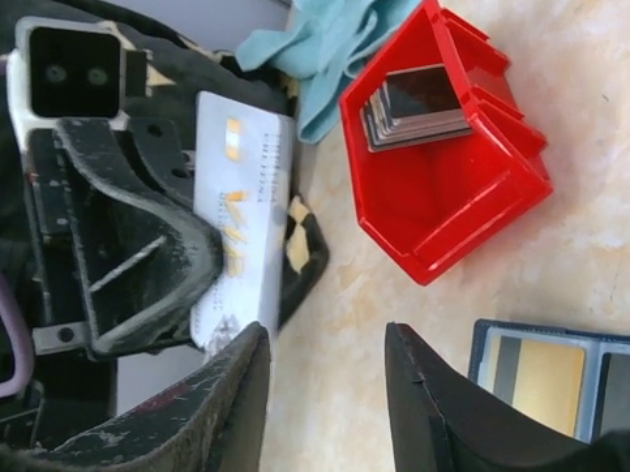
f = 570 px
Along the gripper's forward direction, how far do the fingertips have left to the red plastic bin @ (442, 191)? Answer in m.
0.257 metres
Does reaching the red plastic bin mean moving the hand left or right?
right
